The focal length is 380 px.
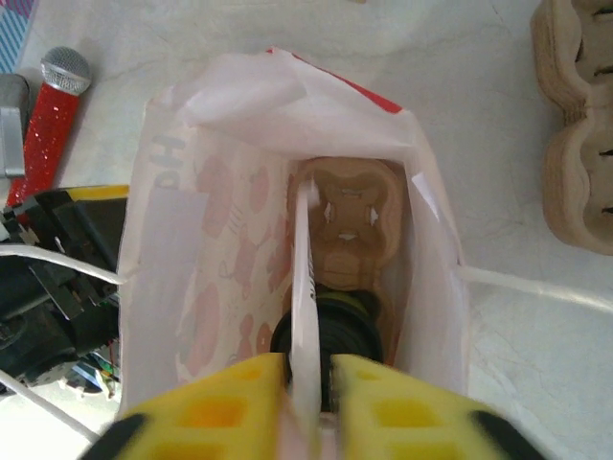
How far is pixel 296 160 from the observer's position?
1.168 ft

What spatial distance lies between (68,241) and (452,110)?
13.47 inches

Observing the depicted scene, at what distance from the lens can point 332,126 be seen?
0.756 ft

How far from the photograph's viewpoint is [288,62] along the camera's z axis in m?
0.149

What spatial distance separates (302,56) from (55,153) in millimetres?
325

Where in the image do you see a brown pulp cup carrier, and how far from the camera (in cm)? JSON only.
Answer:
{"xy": [350, 211], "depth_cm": 38.8}

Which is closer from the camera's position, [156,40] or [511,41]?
[511,41]

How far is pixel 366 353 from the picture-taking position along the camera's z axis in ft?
0.900

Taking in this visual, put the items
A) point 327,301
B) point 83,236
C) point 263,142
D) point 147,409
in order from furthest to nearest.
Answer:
point 327,301
point 263,142
point 83,236
point 147,409

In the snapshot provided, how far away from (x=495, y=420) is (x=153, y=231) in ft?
0.492

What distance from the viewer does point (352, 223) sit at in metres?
0.389

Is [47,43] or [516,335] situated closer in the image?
[516,335]

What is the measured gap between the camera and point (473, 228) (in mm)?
366

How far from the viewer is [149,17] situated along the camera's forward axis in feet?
1.442

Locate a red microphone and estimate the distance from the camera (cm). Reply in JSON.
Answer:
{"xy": [48, 105], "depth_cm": 43.6}

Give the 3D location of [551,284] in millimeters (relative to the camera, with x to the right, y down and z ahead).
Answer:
(235, 50, 352)

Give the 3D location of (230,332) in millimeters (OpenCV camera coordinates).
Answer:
(-53, 75, 280)

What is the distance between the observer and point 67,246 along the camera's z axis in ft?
0.747

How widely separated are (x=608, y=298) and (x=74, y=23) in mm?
662

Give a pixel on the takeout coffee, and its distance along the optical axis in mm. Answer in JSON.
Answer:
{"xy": [351, 321], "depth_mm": 282}
